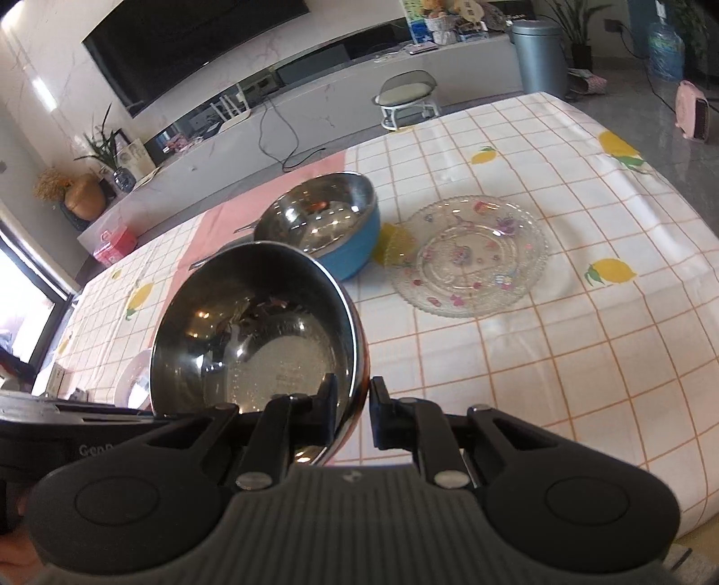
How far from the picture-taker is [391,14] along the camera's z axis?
1272mm

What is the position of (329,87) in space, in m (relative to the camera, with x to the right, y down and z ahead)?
(-0.119, -1.040, 1.386)

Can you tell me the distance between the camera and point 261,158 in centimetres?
167.5

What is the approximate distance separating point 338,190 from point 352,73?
1429 mm

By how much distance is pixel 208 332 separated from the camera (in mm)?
181

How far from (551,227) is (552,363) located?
0.145m

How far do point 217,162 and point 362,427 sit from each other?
1.845m

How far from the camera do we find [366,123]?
154.0cm

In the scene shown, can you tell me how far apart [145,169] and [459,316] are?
7.525 feet

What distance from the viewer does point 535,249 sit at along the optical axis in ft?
0.900

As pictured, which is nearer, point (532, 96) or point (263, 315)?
point (263, 315)

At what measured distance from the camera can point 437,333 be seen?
26.6 centimetres

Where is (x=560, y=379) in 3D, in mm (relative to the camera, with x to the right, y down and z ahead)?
(146, 54, 203)

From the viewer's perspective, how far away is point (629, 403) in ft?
0.550

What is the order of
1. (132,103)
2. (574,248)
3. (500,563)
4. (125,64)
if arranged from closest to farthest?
(500,563) < (574,248) < (125,64) < (132,103)

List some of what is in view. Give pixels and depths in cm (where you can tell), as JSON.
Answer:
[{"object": "blue bowl", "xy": [324, 225], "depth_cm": 33.9}, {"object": "worktop", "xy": [562, 360], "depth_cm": 21.0}, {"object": "glass plate", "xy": [470, 257]}]

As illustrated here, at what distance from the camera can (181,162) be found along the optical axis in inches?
64.51

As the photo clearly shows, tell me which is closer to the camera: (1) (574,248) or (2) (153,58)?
(1) (574,248)
